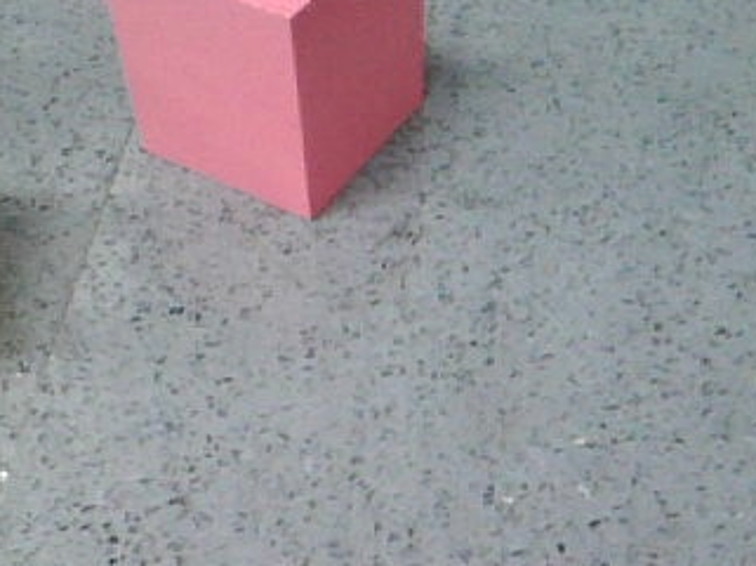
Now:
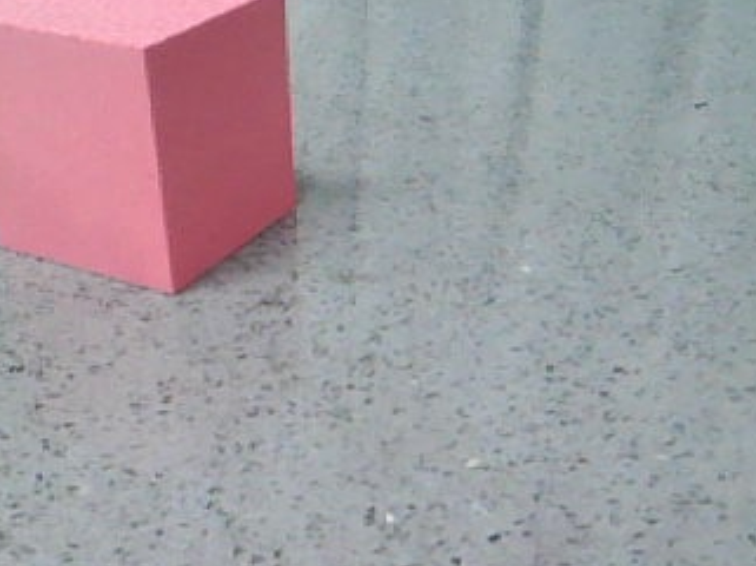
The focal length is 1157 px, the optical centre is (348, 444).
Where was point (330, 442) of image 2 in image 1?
[455, 409]
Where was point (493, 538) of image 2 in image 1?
[593, 524]
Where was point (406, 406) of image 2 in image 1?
[523, 369]
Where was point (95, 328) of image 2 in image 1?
[242, 262]
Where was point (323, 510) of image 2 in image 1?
[449, 487]
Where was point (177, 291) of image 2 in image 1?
[314, 216]
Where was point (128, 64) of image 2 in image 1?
[274, 29]
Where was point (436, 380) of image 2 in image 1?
[552, 339]
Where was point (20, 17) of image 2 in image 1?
out of view
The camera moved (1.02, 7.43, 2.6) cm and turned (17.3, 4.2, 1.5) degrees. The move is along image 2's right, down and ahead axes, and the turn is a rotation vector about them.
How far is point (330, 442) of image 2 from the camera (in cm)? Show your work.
Match in image 1: (455, 409)
Lens distortion: small
With the camera's turn undone = (455, 409) rotated by (-17.3, -4.2, -1.5) degrees = (375, 764)
Disparity in y = 764 - 442 = 322 px
Pixels from centre = 764 - 444 = 320 px
Depth = (focal length × move down - pixels from centre × move ahead) / disparity = (1157 × 7.43 - 320 × 2.6) / 322 = (8596.51 - 832) / 322 = 7764.51 / 322 = 24.1 cm
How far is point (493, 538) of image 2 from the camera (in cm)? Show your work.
Match in image 1: (593, 524)
Lens distortion: small
With the camera's turn undone = (593, 524) rotated by (-17.3, -4.2, -1.5) degrees = (526, 885)
Disparity in y = 885 - 538 = 347 px
Pixels from centre = 885 - 444 = 441 px
Depth = (focal length × move down - pixels from centre × move ahead) / disparity = (1157 × 7.43 - 441 × 2.6) / 347 = (8596.51 - 1146.6) / 347 = 7449.91 / 347 = 21.5 cm
